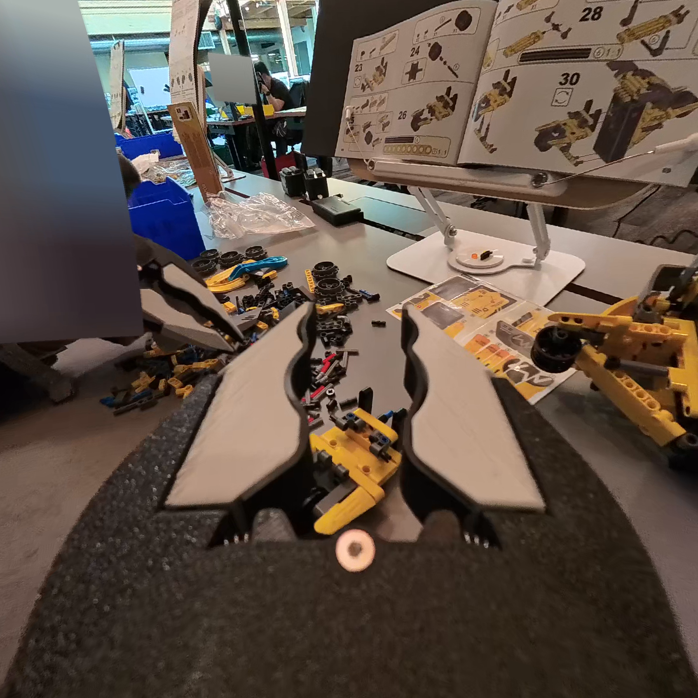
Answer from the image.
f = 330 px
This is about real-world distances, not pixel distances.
Prompt: Determine the distance from the spot at (687, 476) to the spot at (410, 284). No need to be exact.
Response: 12 inches.

Prompt: Determine the distance from the spot at (320, 402) to the spot at (520, 244). No need to be exact.
Response: 15 inches.

Prompt: Determine the distance from the spot at (219, 365) to the spot at (387, 174). No need to be exact.
Response: 11 inches.

Prompt: Depth check: which is nearer the camera, the spot at (320, 402) or the spot at (219, 365)?
Response: The spot at (320, 402).

